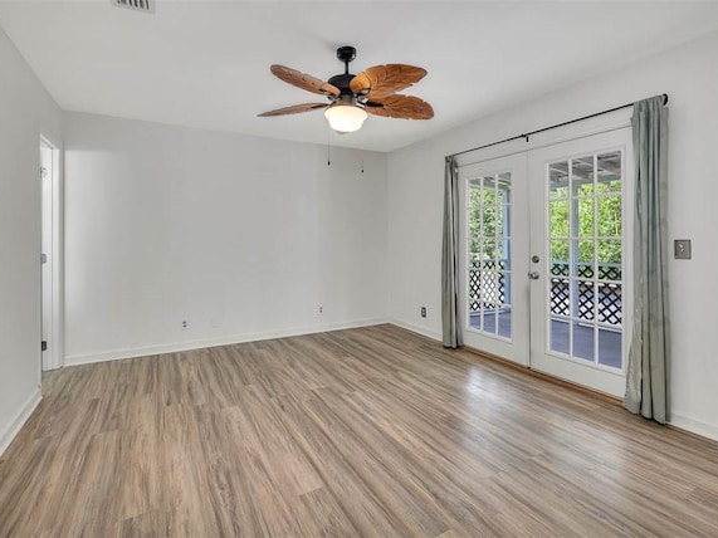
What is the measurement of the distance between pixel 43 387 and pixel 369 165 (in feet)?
14.8

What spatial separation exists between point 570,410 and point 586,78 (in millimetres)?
2584

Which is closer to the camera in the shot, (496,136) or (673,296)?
(673,296)

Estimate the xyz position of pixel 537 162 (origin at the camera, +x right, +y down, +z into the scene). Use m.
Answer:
(1.63, -0.97, 3.40)

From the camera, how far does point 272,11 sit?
80.6 inches

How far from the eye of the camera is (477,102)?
3481 millimetres

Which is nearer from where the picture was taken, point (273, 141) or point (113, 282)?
point (113, 282)

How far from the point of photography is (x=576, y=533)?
1.58 meters

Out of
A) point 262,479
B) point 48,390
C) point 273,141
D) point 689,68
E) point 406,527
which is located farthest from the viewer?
point 273,141

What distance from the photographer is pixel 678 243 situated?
8.35ft

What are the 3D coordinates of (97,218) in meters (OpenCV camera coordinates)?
(-2.72, -0.53, 3.65)

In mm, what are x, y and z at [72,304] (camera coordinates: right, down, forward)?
(-2913, 364, 3561)

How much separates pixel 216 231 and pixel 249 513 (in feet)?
10.8

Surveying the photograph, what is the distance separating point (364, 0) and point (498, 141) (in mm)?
2244

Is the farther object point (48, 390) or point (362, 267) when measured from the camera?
point (362, 267)

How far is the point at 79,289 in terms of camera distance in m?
3.59

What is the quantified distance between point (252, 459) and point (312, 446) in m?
0.36

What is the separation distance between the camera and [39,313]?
9.08 ft

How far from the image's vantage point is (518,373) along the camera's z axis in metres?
3.51

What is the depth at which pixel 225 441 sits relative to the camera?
224cm

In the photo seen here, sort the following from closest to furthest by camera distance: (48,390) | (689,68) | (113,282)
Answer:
(689,68) < (48,390) < (113,282)

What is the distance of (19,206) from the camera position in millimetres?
2336

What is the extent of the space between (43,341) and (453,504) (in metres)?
3.85
